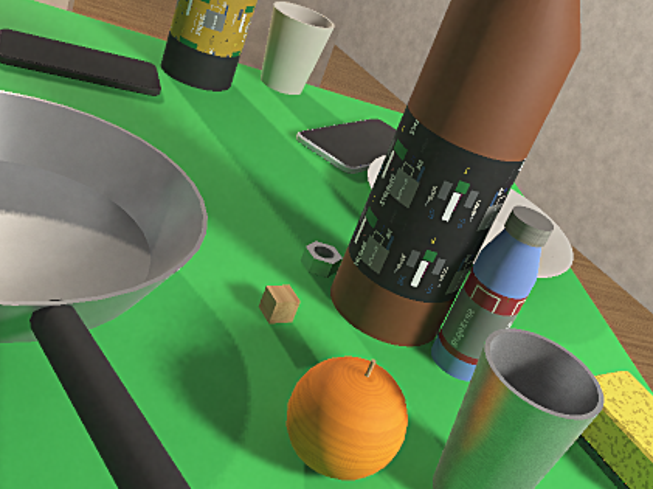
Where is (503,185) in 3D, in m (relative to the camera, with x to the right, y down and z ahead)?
(0.116, -0.038, 0.492)

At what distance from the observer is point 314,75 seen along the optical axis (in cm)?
279.3

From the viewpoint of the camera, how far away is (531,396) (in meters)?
0.438

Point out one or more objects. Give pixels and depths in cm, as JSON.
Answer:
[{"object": "nut", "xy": [321, 260], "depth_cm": 58.4}, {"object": "pan", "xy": [8, 236], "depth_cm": 50.3}, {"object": "phone", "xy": [76, 62], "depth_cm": 74.7}]

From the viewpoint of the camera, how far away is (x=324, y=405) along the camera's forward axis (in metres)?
0.395

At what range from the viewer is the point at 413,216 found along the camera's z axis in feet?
1.636

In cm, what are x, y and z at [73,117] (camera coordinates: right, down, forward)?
(-18.2, -9.3, 58.2)

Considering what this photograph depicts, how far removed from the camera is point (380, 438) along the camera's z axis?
39.5 cm

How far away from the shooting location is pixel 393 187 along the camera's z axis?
505 millimetres

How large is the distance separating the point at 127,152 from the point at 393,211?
20.6 cm

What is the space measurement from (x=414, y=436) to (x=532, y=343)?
0.098 metres

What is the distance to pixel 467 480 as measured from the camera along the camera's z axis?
1.350 feet

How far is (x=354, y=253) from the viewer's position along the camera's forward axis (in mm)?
542
